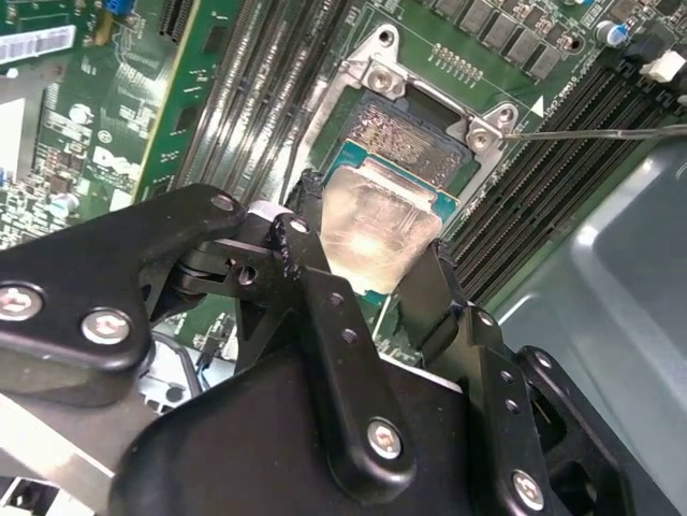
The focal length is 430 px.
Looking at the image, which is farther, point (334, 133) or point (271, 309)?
point (334, 133)

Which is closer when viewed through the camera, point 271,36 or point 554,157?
point 271,36

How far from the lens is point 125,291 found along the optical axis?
67mm

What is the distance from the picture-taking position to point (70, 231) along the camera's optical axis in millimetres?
72

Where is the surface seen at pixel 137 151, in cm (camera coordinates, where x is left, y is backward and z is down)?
(8.6, -17.9, -4.4)

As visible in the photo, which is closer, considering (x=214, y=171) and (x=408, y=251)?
(x=408, y=251)

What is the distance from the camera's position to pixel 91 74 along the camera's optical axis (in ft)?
0.53

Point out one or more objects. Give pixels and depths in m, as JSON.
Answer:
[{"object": "thin metal lever", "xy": [601, 131], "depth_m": 0.167}, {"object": "cpu", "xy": [379, 215], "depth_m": 0.143}]

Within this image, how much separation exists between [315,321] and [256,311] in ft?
0.11

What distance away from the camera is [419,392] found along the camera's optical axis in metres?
0.08

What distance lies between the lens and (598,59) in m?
0.15

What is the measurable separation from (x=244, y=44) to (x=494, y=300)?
163 millimetres

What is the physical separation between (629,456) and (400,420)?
0.06 m

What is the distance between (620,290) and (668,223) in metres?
0.03

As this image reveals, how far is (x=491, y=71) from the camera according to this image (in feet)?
0.52

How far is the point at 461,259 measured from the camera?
0.668 ft

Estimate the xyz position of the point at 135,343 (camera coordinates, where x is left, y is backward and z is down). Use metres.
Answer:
(0.030, -0.061, 0.013)

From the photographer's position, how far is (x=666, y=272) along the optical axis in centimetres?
15.4
